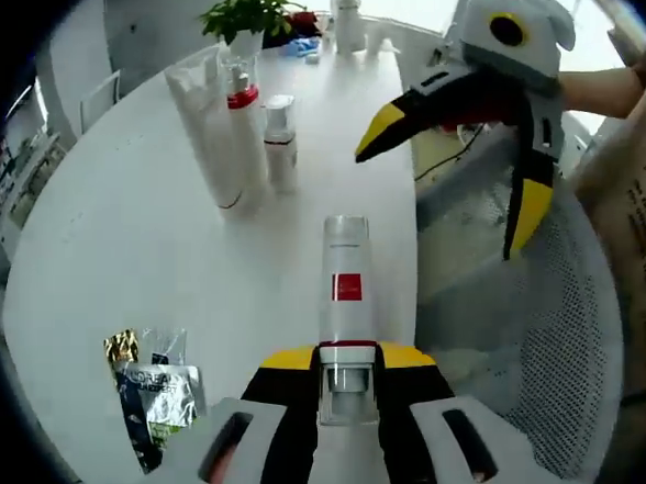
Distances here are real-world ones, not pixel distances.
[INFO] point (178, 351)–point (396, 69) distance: 0.926 m
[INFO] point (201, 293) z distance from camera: 0.211 m
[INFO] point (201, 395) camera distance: 0.159 m
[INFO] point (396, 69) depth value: 0.621 m
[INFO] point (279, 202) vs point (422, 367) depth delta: 0.198 m
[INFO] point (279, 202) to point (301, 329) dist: 0.150 m
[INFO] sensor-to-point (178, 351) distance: 0.178 m
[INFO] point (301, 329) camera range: 0.201 m
